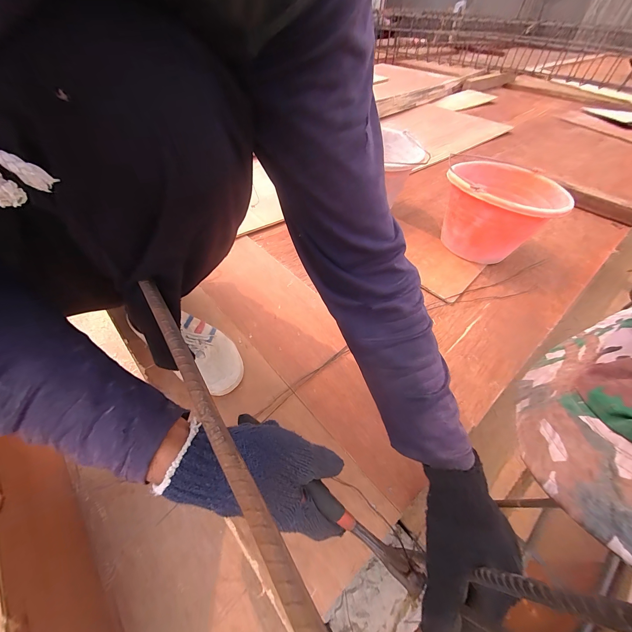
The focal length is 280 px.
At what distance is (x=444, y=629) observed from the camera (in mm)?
218

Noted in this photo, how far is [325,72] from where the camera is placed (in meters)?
0.17

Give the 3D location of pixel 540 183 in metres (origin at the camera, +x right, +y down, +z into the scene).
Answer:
(0.540, -0.319, 0.664)

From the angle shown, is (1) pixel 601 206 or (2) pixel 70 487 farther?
(1) pixel 601 206

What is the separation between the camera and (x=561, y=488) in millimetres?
164

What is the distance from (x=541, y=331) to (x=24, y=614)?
2.863ft

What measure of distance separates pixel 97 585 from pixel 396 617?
1.527ft

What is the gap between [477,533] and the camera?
23.5cm

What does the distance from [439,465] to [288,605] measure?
20.5cm

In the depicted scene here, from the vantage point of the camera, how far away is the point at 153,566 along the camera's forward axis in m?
0.45

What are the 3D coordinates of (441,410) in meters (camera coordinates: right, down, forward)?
(0.117, 0.088, 0.257)

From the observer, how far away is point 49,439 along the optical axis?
7.13 inches

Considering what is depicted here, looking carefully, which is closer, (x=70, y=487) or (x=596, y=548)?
(x=596, y=548)

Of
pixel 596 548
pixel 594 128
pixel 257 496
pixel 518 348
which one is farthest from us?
pixel 594 128

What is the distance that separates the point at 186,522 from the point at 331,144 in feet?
2.02

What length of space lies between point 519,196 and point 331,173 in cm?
73.8

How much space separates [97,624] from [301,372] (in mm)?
438

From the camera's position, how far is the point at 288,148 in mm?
206

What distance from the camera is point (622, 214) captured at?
33.88 inches

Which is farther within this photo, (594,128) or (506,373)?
(594,128)

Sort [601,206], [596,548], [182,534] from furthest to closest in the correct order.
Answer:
[601,206] → [182,534] → [596,548]

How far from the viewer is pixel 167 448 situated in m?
0.19

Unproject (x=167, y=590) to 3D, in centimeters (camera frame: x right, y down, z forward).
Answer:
(-23.2, 42.8, 42.8)
